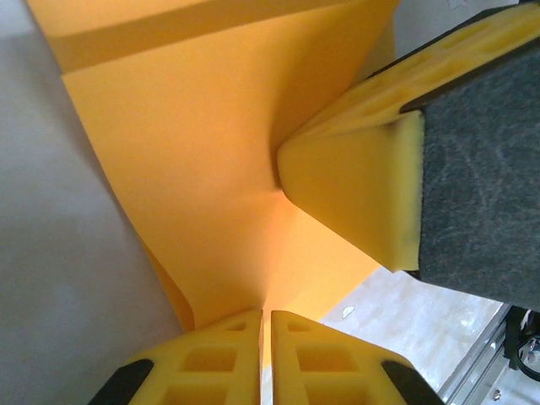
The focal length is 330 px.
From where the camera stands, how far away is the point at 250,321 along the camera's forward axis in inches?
3.24

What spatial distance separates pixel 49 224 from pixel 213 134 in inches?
1.48

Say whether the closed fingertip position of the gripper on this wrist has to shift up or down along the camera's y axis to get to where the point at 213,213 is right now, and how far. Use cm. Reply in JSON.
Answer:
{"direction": "up", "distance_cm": 3.2}

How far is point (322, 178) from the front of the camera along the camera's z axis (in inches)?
2.93

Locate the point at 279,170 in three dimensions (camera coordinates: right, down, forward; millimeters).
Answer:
(4, -9, 87)

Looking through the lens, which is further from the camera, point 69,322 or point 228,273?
point 228,273

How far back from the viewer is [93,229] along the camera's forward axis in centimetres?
6.5

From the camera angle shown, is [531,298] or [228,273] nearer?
[531,298]

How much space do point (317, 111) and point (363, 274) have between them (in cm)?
6.6

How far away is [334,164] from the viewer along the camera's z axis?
0.229 ft

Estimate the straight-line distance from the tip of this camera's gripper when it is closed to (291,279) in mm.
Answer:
16

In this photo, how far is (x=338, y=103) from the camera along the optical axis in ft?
0.295

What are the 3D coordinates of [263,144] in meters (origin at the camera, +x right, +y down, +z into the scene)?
(0.000, -0.015, 0.085)

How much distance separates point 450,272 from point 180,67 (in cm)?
6.8

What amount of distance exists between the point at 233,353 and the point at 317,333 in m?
0.020

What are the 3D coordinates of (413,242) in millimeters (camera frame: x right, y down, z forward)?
(29, 7, 64)

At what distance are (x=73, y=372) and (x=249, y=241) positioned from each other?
0.048m

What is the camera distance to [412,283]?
0.153m

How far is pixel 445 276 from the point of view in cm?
6.6

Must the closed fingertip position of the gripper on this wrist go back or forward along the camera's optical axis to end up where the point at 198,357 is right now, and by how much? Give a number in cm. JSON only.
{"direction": "back", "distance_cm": 2.1}

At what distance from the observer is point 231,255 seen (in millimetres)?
87

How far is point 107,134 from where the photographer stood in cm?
6.2

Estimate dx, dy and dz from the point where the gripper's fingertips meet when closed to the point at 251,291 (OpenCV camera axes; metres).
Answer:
(-0.004, -0.010, 0.000)
